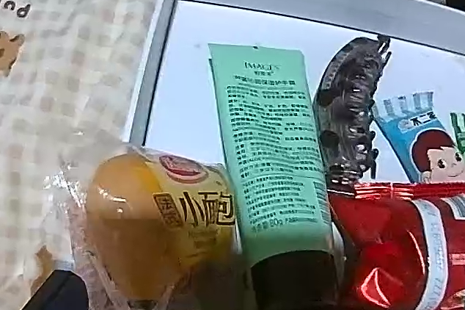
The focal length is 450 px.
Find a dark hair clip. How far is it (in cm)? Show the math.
Position in the image: (350, 99)
Endpoints: (314, 108), (374, 115)
Apparent size = √((374 − 314)² + (115 − 108)²) = 60 px
Actual size ≈ 3.1 cm
Distance = focal length × actual size ÷ apparent size = 450 × 3.1 ÷ 60 = 23.2 cm
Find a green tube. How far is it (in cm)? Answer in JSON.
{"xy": [273, 143], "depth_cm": 19.8}
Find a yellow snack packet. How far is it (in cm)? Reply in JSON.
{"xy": [159, 224], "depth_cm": 14.0}
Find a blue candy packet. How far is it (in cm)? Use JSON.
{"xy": [423, 143], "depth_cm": 24.2}
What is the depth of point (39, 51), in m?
0.238
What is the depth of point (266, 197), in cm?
17.8
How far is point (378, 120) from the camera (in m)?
0.257
